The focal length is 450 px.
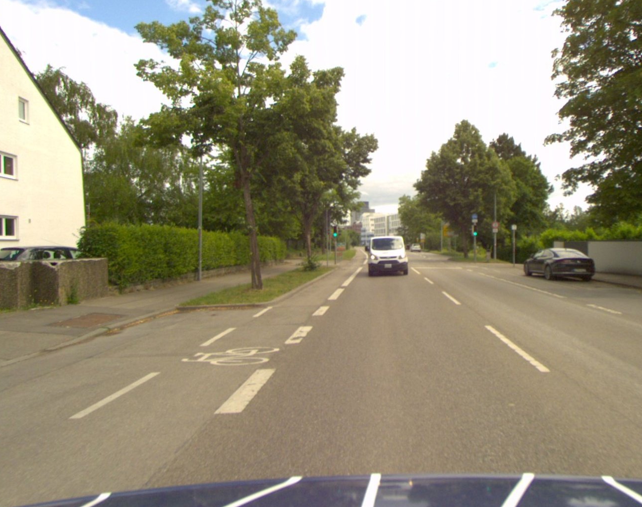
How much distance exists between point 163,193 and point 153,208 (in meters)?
1.81

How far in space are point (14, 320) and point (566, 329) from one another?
37.7 ft

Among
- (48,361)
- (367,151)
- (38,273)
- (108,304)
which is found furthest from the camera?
(367,151)

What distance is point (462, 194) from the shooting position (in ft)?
134

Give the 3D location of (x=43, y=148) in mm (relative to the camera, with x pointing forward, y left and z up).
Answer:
(24241, 13452, 5210)

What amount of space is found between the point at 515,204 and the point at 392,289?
37689 mm

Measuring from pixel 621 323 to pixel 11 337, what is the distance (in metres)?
11.9

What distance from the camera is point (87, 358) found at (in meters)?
7.91

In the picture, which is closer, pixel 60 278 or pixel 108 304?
pixel 60 278

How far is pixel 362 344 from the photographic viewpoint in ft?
25.0

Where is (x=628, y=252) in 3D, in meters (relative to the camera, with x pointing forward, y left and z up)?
(19.58, -14.57, 0.06)

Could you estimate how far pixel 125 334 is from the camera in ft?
32.4

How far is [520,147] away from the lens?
54409 millimetres

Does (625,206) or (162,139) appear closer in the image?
(162,139)

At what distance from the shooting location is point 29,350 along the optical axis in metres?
8.46

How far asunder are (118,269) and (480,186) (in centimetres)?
3185

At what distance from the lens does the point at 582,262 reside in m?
17.5

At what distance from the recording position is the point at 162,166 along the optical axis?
35574mm

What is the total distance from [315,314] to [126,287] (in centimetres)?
668

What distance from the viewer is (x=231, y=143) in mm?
15199

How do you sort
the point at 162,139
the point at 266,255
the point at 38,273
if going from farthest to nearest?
the point at 266,255
the point at 162,139
the point at 38,273

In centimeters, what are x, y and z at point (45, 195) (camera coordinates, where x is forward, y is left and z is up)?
(2434, 1343, 291)

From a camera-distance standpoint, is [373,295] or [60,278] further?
[373,295]
